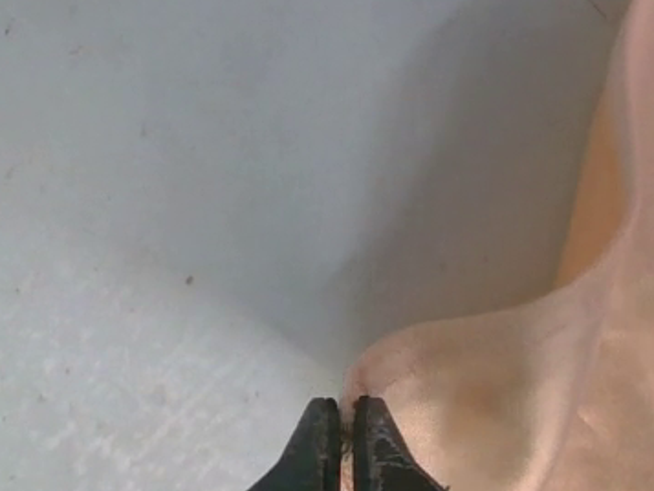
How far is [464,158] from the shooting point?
151mm

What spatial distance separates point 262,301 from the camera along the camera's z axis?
0.15 m

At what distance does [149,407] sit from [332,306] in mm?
42

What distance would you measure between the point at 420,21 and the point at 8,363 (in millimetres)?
98

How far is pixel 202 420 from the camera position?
161 mm

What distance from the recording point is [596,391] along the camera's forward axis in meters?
0.18

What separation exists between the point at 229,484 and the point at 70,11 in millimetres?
98

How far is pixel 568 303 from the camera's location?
16.7 cm

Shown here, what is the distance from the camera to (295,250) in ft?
0.50

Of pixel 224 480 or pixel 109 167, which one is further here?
pixel 224 480

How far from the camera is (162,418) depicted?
15.9cm

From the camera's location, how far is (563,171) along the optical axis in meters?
0.16

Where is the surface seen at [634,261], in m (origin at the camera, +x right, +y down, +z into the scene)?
(0.066, 0.003, 0.167)

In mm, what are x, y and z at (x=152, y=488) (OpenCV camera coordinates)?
(-37, 51, 164)

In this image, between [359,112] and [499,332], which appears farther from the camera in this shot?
[499,332]

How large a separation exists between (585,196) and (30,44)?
0.11 meters

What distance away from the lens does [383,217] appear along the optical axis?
6.00 inches

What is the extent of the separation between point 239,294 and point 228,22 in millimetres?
49

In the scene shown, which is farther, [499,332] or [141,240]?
[499,332]

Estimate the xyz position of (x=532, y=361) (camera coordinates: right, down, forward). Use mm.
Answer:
(46, 26, 171)

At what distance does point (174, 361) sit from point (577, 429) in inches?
3.76
